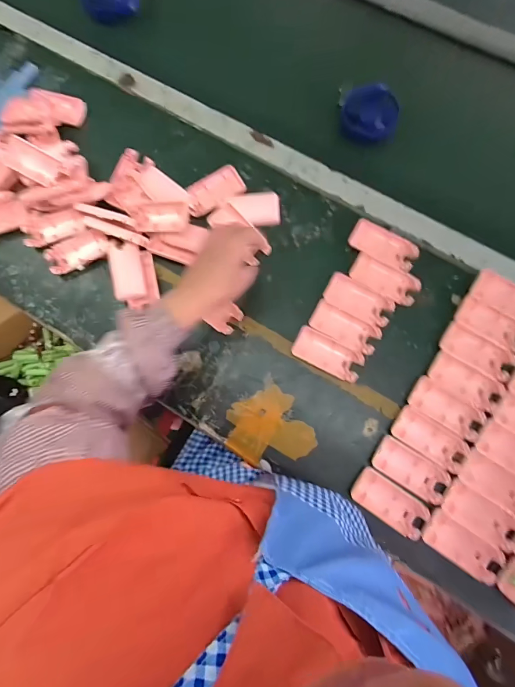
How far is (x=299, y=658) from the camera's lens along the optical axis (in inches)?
6.11

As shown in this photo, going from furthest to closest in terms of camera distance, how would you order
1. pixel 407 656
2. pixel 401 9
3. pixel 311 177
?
pixel 401 9 > pixel 311 177 > pixel 407 656

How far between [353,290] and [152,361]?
11.83 inches

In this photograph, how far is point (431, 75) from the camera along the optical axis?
0.863 m

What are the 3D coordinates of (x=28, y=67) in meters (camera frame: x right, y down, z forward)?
(-0.407, -0.490, 0.613)

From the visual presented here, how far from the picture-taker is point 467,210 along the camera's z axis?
39.89 inches

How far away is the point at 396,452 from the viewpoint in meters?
0.455

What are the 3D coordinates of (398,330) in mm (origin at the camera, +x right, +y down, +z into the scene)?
(203, -19, 498)

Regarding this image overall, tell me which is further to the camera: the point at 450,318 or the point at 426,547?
the point at 450,318

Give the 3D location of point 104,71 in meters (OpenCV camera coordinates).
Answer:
(-0.270, -0.481, 0.612)

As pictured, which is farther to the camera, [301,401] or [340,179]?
[340,179]

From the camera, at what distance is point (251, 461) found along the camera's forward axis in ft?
1.531

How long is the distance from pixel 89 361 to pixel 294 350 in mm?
259

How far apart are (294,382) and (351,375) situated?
78 mm

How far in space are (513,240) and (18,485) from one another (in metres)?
1.170

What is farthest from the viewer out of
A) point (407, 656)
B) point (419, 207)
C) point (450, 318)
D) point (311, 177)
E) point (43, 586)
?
point (419, 207)

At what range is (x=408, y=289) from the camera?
493mm

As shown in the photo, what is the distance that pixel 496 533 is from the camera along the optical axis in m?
0.435

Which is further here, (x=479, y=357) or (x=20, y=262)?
(x=20, y=262)

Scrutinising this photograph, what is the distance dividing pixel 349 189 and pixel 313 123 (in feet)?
1.358

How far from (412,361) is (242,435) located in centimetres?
25.9

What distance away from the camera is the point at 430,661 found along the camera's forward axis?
22.7 cm

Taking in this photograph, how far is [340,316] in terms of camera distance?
493 millimetres
